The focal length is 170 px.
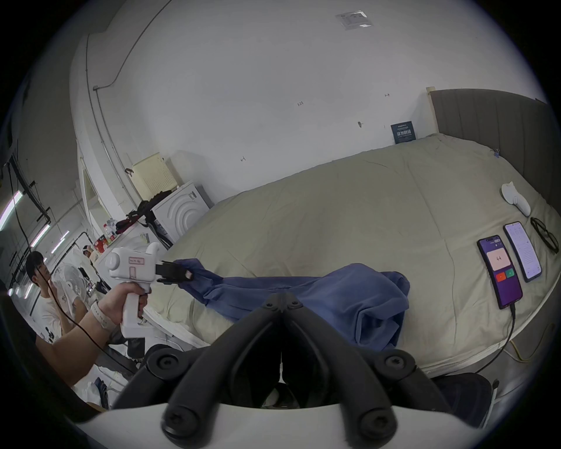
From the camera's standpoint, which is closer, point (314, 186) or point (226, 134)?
point (314, 186)

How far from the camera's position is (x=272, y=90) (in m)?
0.95

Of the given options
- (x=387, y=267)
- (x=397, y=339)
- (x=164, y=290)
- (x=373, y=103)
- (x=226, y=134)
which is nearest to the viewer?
(x=397, y=339)

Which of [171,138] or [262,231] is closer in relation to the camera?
[262,231]

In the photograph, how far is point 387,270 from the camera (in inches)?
11.09

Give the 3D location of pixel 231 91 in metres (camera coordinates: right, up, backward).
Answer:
(-0.395, 1.069, -1.011)

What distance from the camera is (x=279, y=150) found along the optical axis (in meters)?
1.23

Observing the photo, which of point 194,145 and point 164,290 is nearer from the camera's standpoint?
point 164,290

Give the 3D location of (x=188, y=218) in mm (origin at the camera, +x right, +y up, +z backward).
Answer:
(-868, 63, -1404)

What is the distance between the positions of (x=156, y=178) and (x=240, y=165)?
919 mm

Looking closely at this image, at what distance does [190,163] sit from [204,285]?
1.60 metres

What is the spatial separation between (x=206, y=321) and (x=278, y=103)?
132.2 cm

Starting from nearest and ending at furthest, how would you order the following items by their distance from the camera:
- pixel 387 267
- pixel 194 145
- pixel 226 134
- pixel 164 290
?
1. pixel 387 267
2. pixel 164 290
3. pixel 226 134
4. pixel 194 145

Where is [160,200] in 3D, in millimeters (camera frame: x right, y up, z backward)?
(-1063, 215, -1214)

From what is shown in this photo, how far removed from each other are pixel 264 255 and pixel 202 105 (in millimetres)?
1468

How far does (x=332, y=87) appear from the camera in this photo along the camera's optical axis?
833mm

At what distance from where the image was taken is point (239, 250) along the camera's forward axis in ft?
1.97

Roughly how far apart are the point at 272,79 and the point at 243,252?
1188mm

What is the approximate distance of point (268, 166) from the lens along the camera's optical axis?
4.363ft

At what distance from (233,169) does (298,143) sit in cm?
64.5

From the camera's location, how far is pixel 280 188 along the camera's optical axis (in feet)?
3.33

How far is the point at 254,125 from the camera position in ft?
3.79

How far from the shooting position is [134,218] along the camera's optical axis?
949 millimetres
